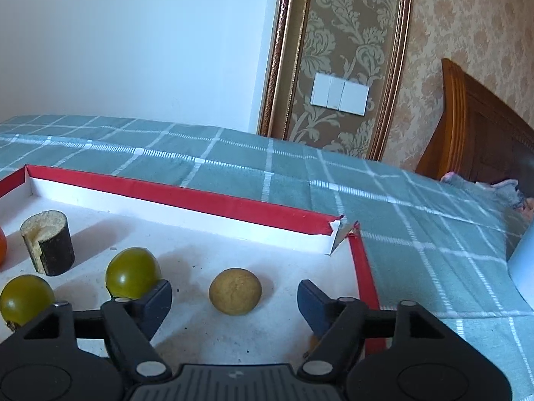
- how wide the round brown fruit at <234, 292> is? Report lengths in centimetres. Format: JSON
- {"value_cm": 3.0}
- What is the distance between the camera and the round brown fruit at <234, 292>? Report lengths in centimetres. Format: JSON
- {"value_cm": 15.6}
